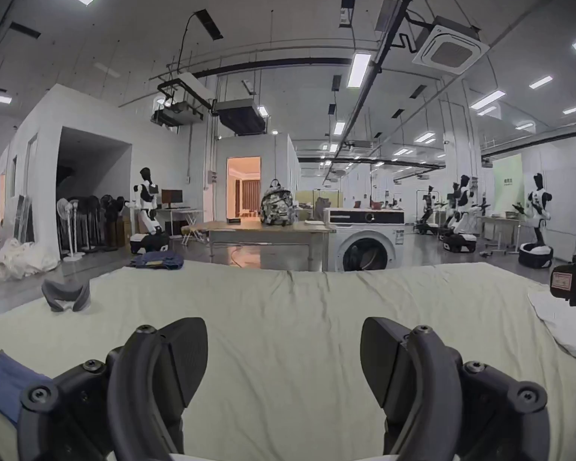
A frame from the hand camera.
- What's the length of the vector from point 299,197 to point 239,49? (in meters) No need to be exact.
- My estimate is 5.3 m.
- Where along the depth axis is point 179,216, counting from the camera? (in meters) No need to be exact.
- 5.1 m from the camera.
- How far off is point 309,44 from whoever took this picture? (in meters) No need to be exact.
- Its depth is about 3.6 m.
